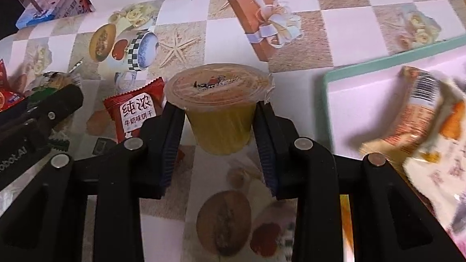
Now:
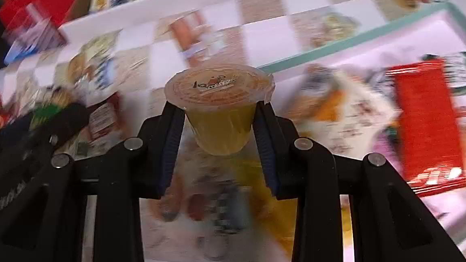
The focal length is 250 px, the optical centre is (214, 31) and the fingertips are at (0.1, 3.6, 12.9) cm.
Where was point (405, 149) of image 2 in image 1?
out of view
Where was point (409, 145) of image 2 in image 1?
out of view
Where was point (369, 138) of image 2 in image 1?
out of view
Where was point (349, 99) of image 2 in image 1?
out of view
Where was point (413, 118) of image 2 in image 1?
out of view
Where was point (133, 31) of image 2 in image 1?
[177, 3]
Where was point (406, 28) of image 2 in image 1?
out of view
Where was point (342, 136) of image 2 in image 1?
[462, 155]
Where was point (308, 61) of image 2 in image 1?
[403, 63]
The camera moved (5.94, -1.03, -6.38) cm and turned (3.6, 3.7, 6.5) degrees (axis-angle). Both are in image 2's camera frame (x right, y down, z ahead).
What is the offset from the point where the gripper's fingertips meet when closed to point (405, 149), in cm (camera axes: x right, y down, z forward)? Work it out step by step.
In image 1: out of view, so can't triangulate
Estimated depth ≈ 12.7 cm
Right of the camera ≈ 14.0 cm
Down from the camera ≈ 8.6 cm
From the fingertips = (right, down, depth) − fingertips = (14.0, 8.6, 12.7) − (0.1, 3.6, 12.9) = (13.9, 5.0, -0.2) cm
Would the fingertips close on that exact spot? no
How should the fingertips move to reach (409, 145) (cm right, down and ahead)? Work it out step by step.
In image 1: out of view, so can't triangulate
Estimated depth ≈ 12.6 cm
Right of the camera ≈ 14.2 cm
Down from the camera ≈ 8.3 cm
From the fingertips = (right, down, depth) − fingertips = (14.2, 8.3, 12.6) − (0.1, 3.6, 12.9) = (14.1, 4.7, -0.3) cm
Would the fingertips close on that exact spot? no
